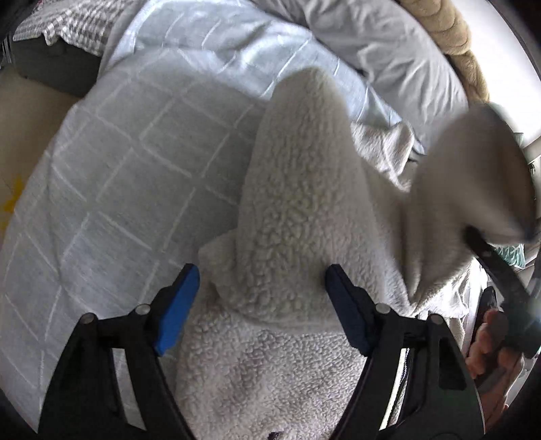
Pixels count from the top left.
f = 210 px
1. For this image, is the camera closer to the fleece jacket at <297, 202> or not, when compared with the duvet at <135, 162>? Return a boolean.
true
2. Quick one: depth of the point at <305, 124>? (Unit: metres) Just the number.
0.123
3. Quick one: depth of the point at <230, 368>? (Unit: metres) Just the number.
0.111
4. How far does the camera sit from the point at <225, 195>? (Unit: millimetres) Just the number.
160
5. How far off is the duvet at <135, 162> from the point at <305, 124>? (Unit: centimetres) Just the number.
13.1
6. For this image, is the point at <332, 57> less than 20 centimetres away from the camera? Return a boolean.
false
